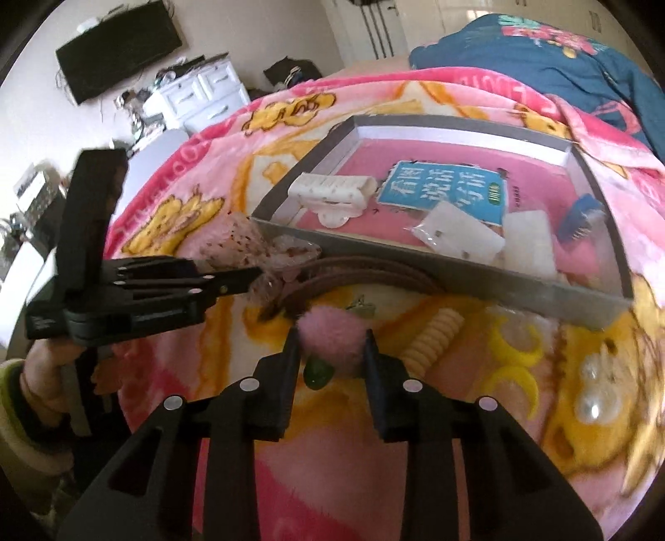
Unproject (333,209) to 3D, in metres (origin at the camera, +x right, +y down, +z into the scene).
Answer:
(0.002, -0.055, 0.216)

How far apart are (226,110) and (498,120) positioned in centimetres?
147.7

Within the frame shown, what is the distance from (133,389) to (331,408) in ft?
0.62

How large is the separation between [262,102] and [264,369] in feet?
2.26

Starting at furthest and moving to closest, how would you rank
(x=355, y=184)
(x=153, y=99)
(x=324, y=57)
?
(x=324, y=57) > (x=153, y=99) > (x=355, y=184)

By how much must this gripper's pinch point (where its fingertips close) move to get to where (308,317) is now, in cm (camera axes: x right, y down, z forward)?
(-1.2, -1.5, -0.8)

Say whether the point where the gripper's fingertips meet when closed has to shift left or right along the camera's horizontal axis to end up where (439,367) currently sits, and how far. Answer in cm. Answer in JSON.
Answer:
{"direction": "right", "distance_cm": 6.0}

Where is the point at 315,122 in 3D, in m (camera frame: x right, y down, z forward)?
(-0.029, -0.289, 0.427)

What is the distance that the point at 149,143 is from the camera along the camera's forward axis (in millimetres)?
873

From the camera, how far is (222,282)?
15.8cm

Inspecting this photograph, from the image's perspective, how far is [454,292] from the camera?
0.496 feet

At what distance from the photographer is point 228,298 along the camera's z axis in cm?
20.6

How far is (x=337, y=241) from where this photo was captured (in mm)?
167

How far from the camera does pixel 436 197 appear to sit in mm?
210

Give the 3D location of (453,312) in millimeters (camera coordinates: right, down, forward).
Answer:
(71, 22, 134)

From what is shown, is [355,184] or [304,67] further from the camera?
[304,67]

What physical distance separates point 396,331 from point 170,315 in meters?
0.13

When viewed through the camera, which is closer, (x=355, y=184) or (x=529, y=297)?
(x=529, y=297)

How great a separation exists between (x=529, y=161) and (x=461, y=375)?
0.27 meters

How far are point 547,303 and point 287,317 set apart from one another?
0.17 meters

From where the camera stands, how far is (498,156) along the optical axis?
0.749 feet

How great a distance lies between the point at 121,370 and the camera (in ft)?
0.58

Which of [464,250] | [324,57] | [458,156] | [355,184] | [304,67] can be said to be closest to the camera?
[464,250]

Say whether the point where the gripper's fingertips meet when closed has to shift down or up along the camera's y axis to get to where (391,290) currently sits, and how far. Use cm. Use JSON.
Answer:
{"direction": "up", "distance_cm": 2.5}

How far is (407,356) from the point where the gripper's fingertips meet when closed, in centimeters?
4.0

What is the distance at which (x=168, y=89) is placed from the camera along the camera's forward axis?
0.86 m

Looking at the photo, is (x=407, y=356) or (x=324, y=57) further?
(x=324, y=57)
